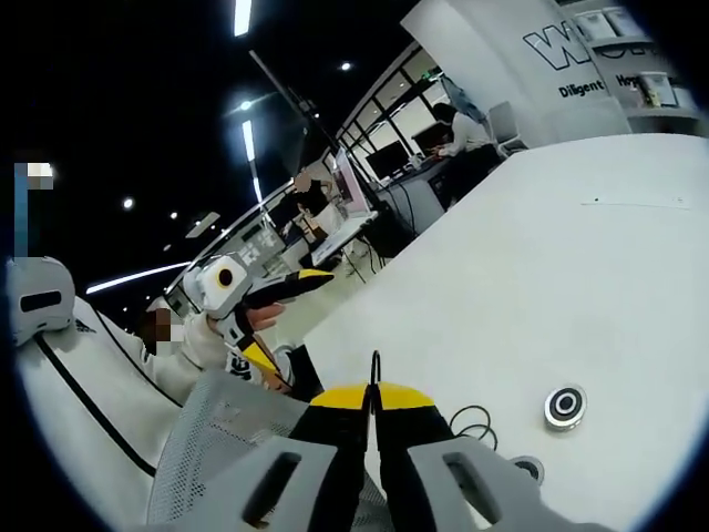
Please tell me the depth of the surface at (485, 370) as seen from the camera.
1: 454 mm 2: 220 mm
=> 2
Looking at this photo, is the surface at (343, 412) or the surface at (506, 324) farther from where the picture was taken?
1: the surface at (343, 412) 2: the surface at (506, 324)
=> 2
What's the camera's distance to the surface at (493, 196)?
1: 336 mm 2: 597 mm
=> 2
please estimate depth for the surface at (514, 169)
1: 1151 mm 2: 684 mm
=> 2
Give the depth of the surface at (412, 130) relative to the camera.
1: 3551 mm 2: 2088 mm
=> 1
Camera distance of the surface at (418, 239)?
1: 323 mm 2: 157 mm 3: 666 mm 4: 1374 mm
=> 3
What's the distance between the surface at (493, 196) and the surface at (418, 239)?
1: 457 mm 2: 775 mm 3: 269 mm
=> 3
